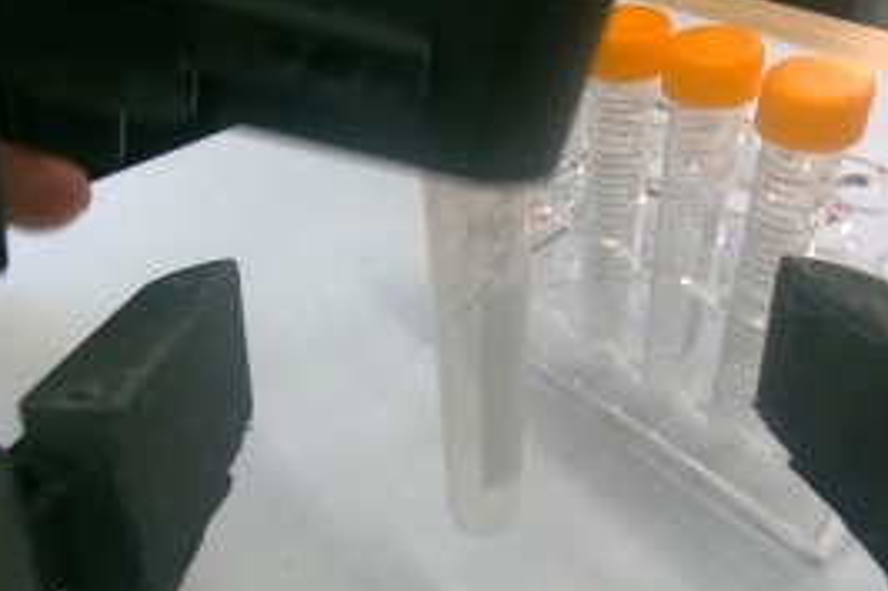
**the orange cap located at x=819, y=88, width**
20 mm

